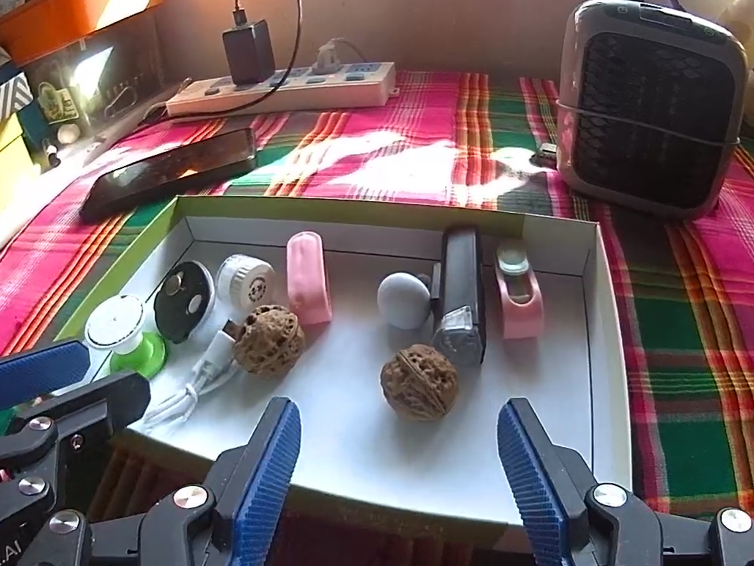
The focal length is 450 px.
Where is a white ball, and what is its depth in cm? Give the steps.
Pixel: (404, 300)
Edges: (403, 272), (403, 329)
Span in pixels = 329 - 272 = 57 px
Physical span ~ 2.6 cm
Depth = focal length * physical span / span in pixels = 450 * 2.6 / 57 = 20.5 cm
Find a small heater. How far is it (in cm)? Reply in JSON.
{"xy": [653, 81], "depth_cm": 20.6}
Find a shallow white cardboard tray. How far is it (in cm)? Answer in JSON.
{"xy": [367, 459], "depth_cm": 16.6}
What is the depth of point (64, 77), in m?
0.42
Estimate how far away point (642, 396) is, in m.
0.18
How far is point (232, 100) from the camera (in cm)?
42.7
